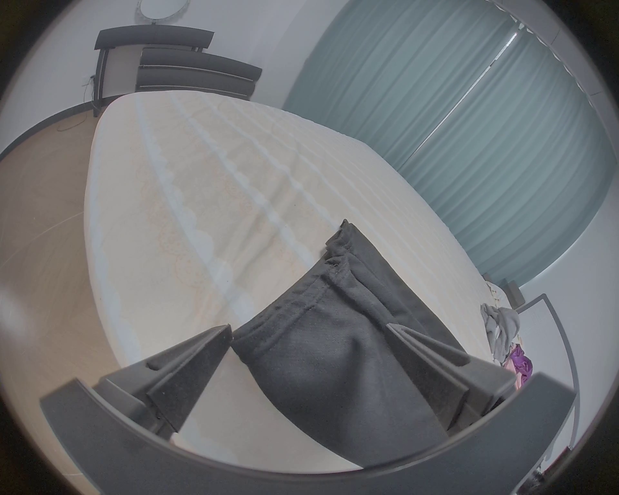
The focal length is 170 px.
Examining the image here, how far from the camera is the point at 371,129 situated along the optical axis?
1.35 m

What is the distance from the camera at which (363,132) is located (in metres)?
1.40

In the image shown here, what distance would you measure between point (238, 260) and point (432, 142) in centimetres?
172.5

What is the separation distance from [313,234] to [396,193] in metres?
0.49

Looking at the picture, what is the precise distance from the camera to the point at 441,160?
1089 millimetres

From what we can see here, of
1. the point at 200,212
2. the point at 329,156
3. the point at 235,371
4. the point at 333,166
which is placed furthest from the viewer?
the point at 329,156

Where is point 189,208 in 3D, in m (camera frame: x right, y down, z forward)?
(-0.104, -0.034, 0.124)

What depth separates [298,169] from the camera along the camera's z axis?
26.0 cm

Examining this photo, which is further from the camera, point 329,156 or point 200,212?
point 329,156

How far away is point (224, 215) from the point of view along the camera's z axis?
0.14 m

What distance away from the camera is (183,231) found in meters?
0.11

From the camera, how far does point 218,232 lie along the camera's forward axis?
0.418 feet

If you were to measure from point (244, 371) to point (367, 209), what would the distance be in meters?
0.31

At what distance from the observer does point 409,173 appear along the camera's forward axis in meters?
1.29

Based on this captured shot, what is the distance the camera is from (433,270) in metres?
0.32

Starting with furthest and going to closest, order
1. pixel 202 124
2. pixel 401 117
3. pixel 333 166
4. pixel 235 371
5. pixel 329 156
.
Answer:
1. pixel 401 117
2. pixel 329 156
3. pixel 333 166
4. pixel 202 124
5. pixel 235 371

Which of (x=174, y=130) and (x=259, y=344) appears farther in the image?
(x=174, y=130)

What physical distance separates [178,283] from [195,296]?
0.049 ft

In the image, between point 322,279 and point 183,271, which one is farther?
point 322,279

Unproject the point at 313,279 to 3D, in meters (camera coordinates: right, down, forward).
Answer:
(0.004, 0.028, 0.143)

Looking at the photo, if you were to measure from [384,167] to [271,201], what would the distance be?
0.91m

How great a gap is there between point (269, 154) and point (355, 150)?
56.2 cm

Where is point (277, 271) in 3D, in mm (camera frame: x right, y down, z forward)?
(-26, 20, 136)
